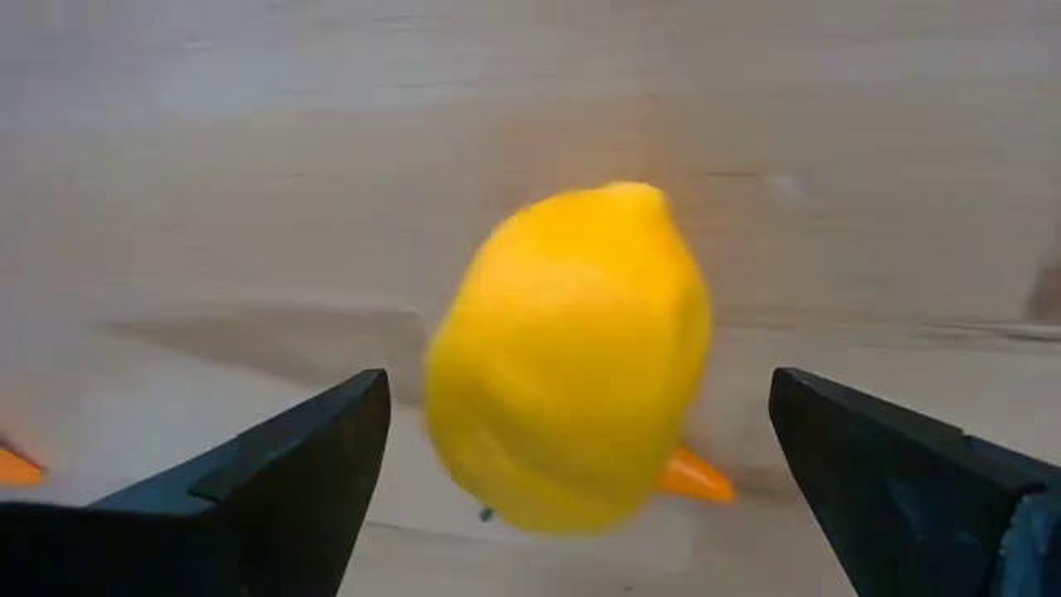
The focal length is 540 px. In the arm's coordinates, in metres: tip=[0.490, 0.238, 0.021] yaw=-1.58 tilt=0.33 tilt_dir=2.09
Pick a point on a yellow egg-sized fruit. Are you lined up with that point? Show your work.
Yellow egg-sized fruit: pixel (571, 359)
Going straight down, the gripper lands at: (592, 392)
Gap right in the image ≈ 0.001 m
Gap up in the image ≈ 0.024 m
Image right, in the arm's axes = (cos(yaw), sin(yaw)) = (cos(-1.58), sin(-1.58)) = (-0.009, -1.000)
Image up, in the arm's axes = (-sin(yaw), cos(yaw)) = (1.000, -0.009)
Move = gap right × image right + gap up × image up = 0.001 × (-0.009, -1.000) + 0.024 × (1.000, -0.009) = (0.024, -0.001) m
New position = tip + move = (0.490, 0.238) + (0.024, -0.001) = (0.514, 0.237) m
Length of the move = √(0.024² + (-0.001)²) = 0.024 m
Lined up (within 0.02 m)? 0.024 ≥ 0.02, so no
